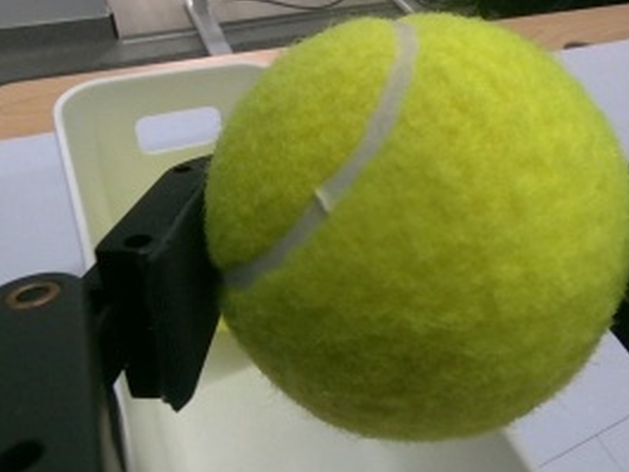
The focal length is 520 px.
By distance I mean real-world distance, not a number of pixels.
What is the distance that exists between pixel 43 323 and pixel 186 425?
0.179m

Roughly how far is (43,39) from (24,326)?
1.829m

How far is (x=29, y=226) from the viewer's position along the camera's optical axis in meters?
0.307

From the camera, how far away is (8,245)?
0.298m

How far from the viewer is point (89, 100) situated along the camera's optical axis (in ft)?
0.779

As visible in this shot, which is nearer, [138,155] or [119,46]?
[138,155]

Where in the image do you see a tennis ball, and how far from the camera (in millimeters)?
(418, 224), 61 millimeters

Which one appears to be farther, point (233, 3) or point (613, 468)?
point (233, 3)

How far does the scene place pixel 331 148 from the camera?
0.066 metres

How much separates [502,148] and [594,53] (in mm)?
515

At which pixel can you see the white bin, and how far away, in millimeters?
(91, 129), 243 millimeters

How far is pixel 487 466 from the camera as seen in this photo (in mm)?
148

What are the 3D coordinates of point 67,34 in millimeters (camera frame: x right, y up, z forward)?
(-737, 608, 1631)

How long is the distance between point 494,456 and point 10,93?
0.428 metres

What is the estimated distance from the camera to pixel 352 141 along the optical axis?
0.064 m

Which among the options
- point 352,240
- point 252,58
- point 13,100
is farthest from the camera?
point 252,58

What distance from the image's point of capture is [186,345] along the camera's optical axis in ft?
0.277

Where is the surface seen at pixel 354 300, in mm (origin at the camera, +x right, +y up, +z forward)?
(5, -8, 65)

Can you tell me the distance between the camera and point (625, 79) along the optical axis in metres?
0.447
